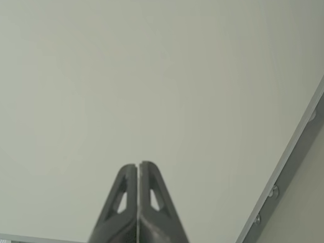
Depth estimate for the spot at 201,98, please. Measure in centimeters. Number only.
70.8
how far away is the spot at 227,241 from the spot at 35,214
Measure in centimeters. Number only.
57.7
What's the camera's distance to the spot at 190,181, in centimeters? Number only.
80.9
